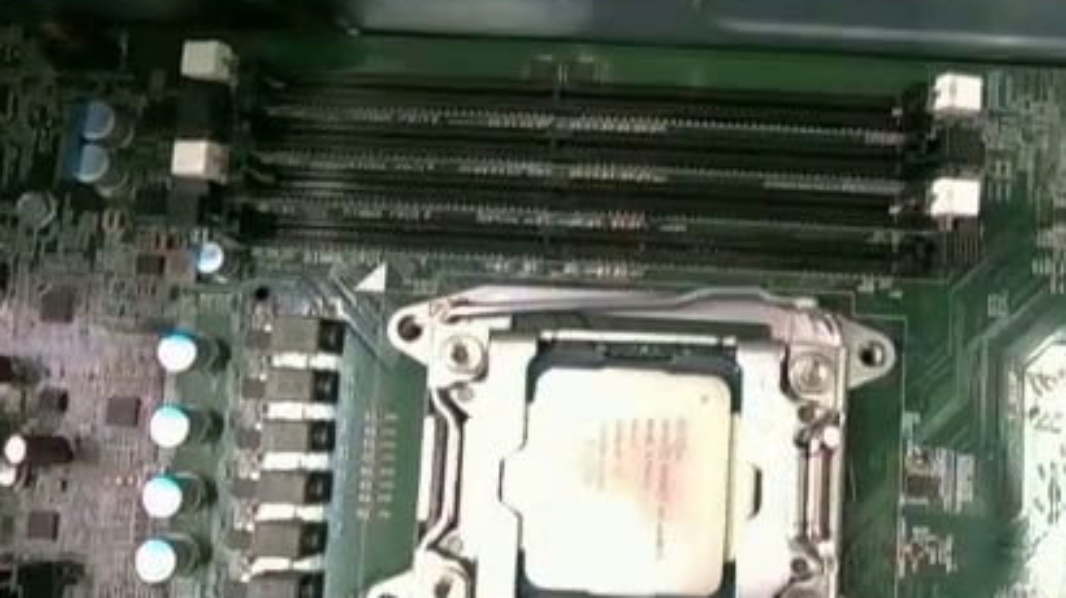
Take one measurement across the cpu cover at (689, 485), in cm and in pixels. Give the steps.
Real size ≈ 8.2 cm
Edges: (424, 475), (842, 491)
Size in pixels = √((842 − 424)² + (491 − 475)²) = 418 px
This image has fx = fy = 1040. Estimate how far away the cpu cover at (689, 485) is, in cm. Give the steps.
Depth = focal length × real size / size in pixels = 1040 × 8.2 / 418 = 20.4 cm
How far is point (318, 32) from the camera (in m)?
0.22
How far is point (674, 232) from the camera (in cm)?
21.1
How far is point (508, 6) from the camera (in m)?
0.21
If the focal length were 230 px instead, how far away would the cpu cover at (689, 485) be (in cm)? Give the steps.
Depth = focal length × real size / size in pixels = 230 × 8.2 / 418 = 4.5 cm
